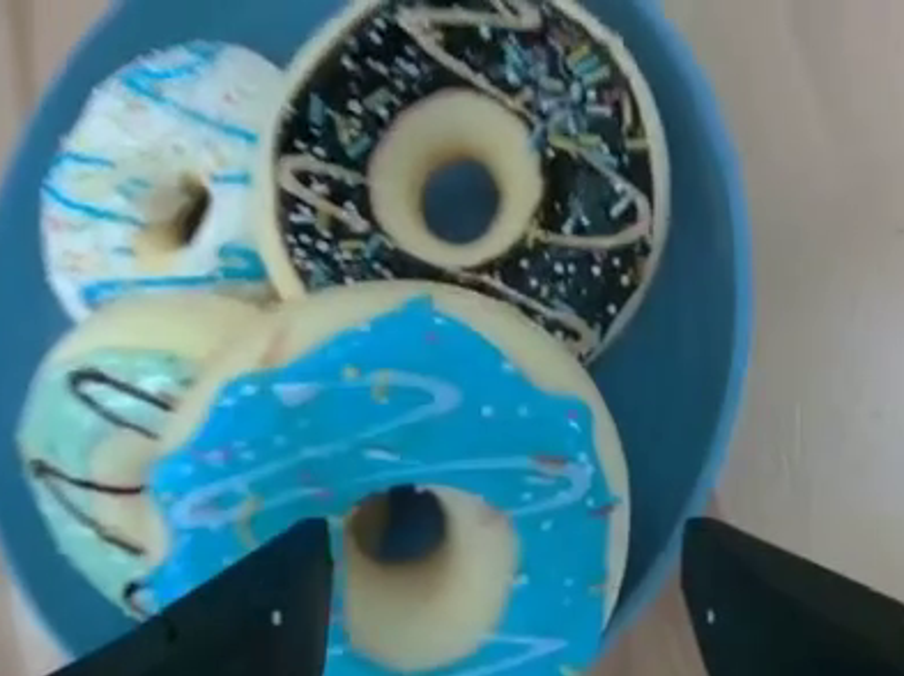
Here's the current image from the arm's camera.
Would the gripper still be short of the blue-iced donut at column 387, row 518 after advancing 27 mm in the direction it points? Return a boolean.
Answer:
false
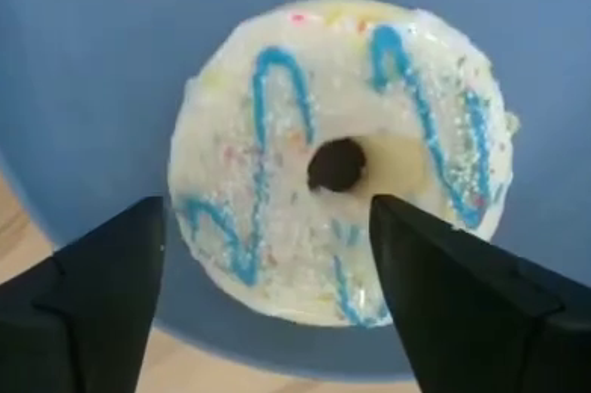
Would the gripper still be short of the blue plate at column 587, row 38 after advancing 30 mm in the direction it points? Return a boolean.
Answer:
true
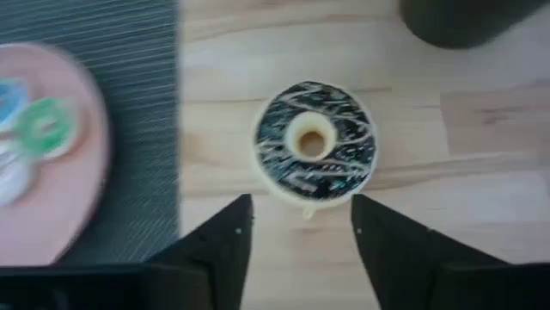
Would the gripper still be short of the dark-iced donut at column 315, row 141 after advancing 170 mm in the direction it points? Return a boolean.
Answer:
false
